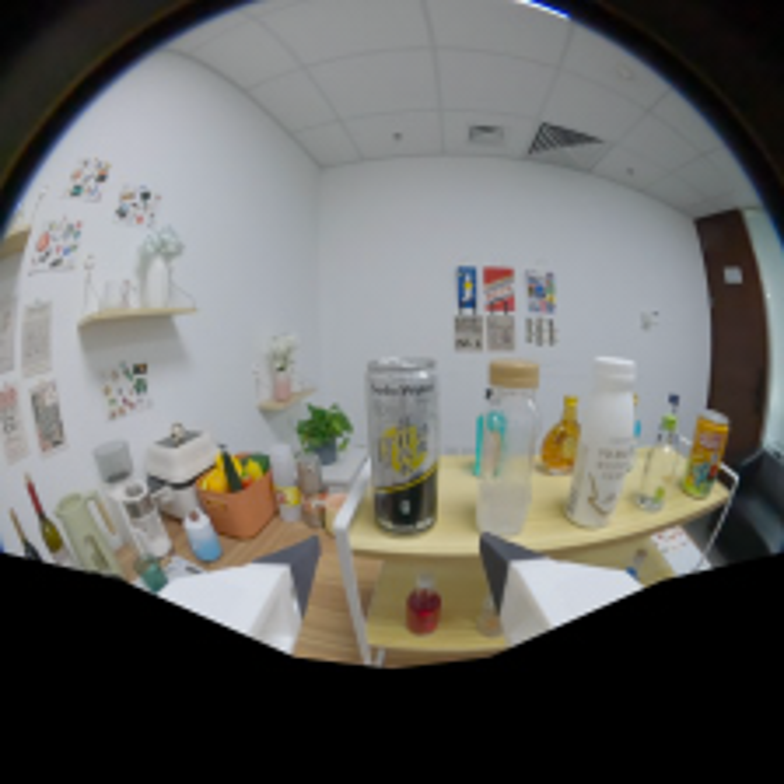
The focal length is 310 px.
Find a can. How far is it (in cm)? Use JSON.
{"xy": [400, 393], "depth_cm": 20.8}
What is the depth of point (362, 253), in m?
1.950
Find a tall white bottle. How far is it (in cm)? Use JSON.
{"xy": [607, 449], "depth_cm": 19.6}
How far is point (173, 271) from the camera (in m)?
0.760
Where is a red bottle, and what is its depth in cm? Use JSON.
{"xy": [421, 607], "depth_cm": 26.7}
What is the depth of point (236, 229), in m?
1.065
